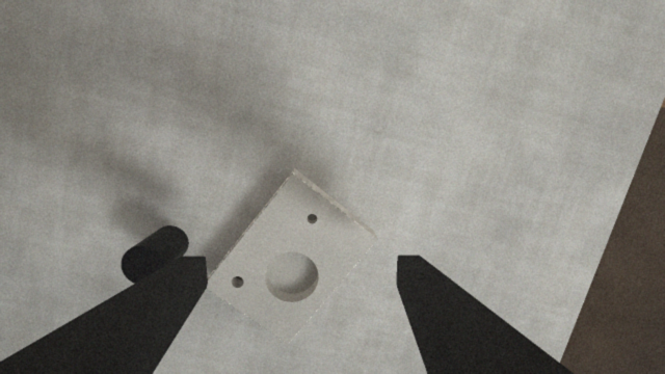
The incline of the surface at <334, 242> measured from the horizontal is 0 deg.
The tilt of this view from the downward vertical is 11 deg.
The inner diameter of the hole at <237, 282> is 0.6 cm.
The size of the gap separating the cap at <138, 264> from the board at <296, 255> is 1.6 cm.
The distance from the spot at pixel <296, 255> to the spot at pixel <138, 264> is 6.6 cm.
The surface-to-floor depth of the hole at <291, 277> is 0.8 cm.
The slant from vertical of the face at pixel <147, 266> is 90 deg.
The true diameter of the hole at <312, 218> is 0.5 cm.
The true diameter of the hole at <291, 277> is 2.5 cm.
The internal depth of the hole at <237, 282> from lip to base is 0.8 cm.
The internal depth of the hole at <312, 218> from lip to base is 0.5 cm.
